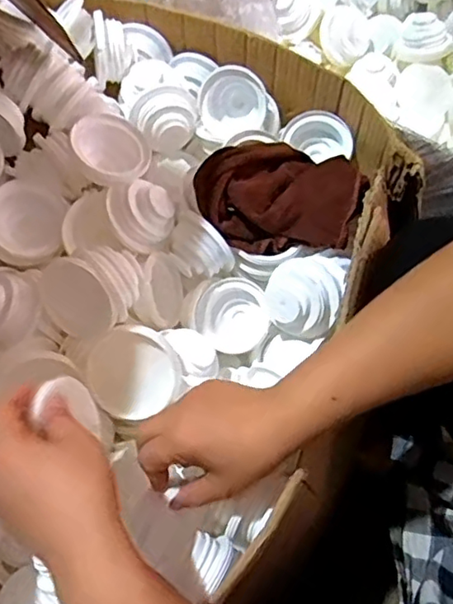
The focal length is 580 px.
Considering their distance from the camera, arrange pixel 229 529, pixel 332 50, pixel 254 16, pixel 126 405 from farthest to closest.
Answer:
pixel 332 50
pixel 254 16
pixel 126 405
pixel 229 529

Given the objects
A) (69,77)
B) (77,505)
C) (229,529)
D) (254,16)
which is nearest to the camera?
(77,505)

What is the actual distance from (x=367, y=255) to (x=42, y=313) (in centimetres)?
29.0

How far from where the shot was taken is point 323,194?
0.551 m

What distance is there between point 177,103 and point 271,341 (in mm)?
265

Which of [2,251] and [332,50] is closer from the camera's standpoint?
[2,251]

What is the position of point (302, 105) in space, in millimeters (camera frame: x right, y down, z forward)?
(82, -211, 623)

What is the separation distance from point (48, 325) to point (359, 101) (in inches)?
14.50

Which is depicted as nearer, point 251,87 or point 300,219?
point 300,219

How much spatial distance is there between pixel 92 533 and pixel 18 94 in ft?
1.462

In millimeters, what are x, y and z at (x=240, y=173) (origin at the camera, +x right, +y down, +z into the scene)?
(13, -119, 539)

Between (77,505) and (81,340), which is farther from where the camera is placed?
(81,340)

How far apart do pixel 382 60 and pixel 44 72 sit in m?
0.486

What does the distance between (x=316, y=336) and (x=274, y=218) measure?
0.118 m

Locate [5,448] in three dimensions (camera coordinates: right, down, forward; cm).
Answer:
(-12.8, 8.5, 33.7)

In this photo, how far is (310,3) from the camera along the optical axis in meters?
0.824

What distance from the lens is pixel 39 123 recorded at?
600 mm

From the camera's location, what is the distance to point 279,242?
560 mm

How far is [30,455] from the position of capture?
33.5 cm

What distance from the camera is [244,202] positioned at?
1.775 feet

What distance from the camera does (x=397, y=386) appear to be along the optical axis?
1.226ft

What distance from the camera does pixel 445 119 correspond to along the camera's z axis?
78.3 centimetres

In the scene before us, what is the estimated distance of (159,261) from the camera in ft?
1.908
